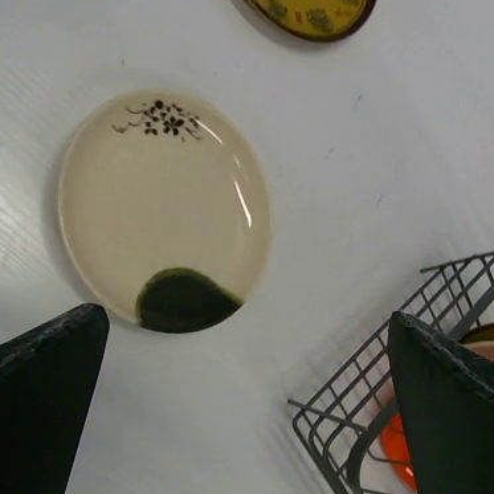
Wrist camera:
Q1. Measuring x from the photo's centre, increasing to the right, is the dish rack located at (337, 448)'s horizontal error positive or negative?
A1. positive

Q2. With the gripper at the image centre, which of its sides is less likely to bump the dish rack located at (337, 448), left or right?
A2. left

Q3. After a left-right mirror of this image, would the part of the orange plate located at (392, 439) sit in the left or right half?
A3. left

